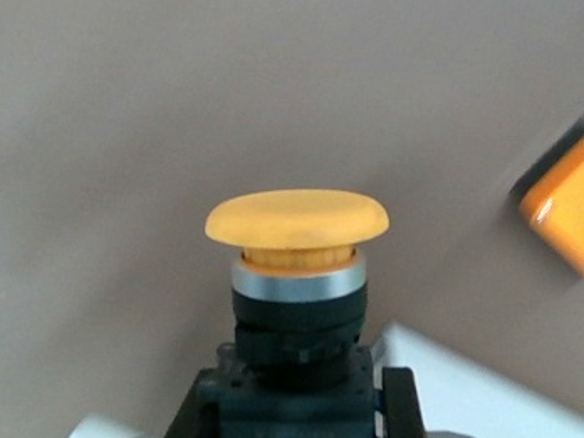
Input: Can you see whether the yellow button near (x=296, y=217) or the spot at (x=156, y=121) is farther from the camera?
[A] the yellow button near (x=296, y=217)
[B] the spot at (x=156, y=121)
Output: [B]
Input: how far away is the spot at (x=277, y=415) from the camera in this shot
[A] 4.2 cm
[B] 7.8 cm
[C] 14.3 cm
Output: [C]
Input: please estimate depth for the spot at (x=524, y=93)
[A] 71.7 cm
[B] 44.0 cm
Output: [B]
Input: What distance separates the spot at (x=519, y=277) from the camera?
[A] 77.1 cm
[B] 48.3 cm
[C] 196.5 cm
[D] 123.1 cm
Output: [B]
